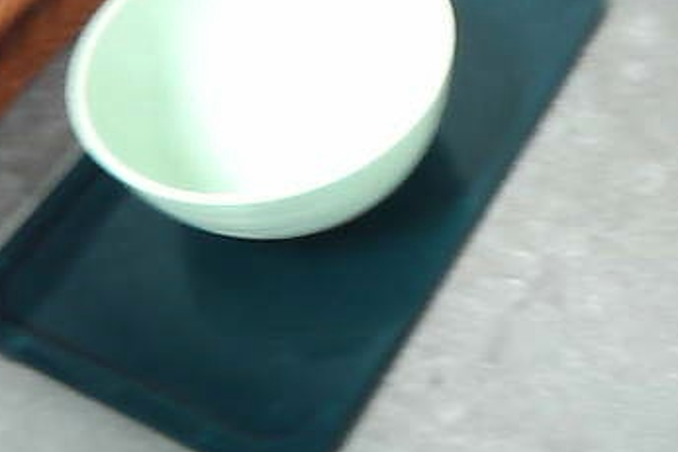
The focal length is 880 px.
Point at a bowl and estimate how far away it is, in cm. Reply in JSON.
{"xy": [259, 81], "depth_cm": 36.3}
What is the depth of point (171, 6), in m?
0.342
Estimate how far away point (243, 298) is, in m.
0.333
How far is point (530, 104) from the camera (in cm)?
36.3
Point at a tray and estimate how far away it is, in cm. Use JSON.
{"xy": [247, 347], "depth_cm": 32.3}
